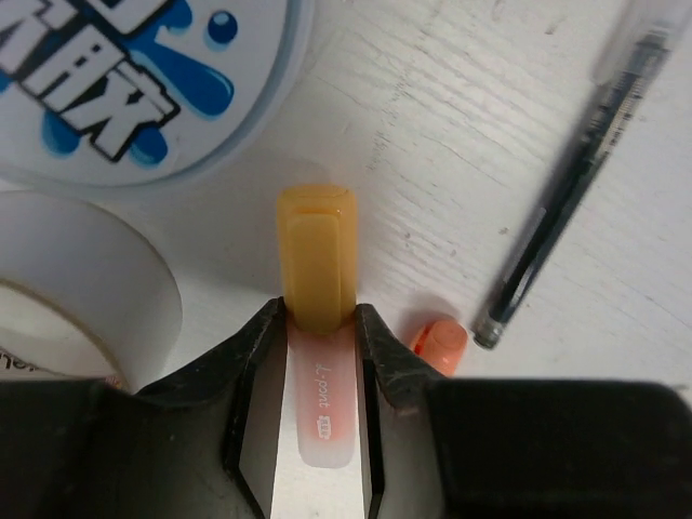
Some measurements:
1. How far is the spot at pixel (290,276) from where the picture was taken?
0.125 metres
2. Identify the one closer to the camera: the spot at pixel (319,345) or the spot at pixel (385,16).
the spot at pixel (385,16)
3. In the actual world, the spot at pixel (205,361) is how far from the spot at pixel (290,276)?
0.041 metres
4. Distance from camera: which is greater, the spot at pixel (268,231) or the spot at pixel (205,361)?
the spot at pixel (268,231)
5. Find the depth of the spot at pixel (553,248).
0.146 metres
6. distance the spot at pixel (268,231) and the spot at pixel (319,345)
0.042 metres
